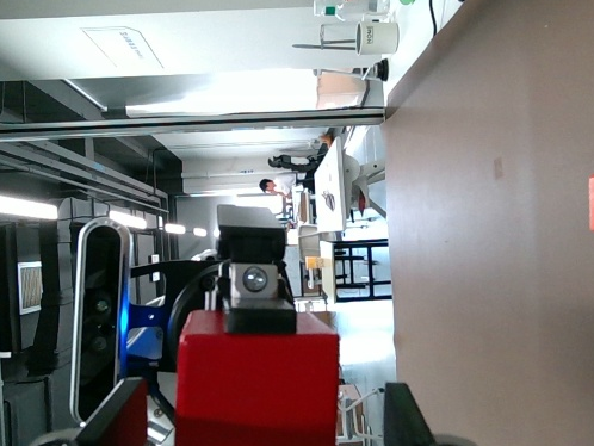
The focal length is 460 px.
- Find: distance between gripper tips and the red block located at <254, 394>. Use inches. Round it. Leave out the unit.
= 1
